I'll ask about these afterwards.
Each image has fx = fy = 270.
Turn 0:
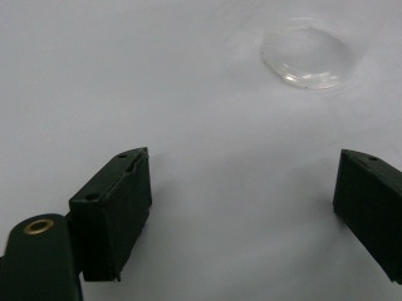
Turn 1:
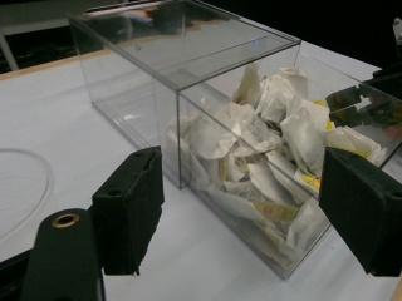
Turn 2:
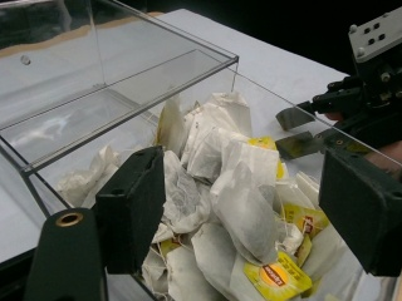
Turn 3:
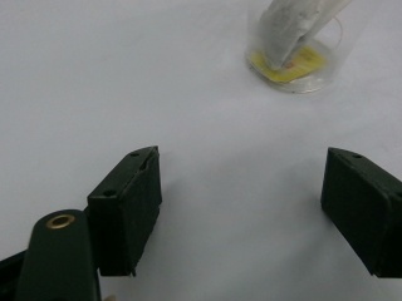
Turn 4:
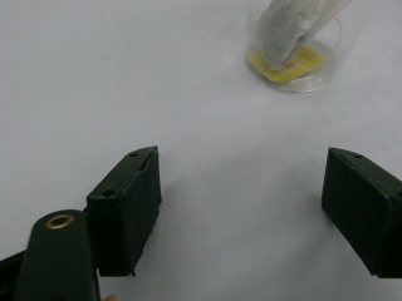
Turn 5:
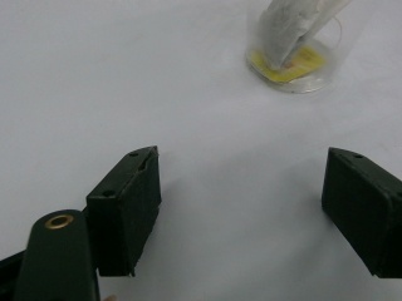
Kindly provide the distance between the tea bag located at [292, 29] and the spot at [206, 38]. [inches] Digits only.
2.3
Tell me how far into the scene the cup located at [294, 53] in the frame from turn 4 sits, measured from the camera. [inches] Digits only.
4.9
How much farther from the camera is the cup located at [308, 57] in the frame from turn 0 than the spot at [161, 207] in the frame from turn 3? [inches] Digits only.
1.4
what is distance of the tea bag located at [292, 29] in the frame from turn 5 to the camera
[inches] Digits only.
4.4
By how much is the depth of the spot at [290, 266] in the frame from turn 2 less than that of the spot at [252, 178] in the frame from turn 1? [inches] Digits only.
2.0
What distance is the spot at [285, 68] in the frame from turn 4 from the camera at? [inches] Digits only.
5.3
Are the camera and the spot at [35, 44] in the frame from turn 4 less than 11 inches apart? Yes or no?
Yes.
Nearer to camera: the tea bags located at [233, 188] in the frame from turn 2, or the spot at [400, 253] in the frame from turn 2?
spot at [400, 253] in the frame from turn 2
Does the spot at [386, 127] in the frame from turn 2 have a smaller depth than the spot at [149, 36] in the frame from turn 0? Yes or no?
No.
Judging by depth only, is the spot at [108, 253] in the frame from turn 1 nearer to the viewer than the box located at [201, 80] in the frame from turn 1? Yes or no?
Yes.
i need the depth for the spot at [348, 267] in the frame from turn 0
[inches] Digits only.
3.6
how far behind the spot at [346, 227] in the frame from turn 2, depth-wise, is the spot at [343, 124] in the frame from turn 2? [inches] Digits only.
6.1
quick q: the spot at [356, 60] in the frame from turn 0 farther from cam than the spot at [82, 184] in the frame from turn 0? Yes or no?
Yes.
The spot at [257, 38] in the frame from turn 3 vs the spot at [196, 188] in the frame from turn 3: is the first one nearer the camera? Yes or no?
No.
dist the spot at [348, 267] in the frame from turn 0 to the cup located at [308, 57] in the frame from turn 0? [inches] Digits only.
4.1
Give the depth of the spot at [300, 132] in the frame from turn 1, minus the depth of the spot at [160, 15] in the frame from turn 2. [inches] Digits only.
-13.2
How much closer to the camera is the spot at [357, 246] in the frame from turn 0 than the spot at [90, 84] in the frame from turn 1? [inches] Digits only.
9.2
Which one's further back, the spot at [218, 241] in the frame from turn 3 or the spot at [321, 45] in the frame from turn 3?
spot at [321, 45] in the frame from turn 3
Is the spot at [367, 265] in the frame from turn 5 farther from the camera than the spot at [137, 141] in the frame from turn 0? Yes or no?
No.
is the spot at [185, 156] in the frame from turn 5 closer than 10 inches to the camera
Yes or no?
Yes.
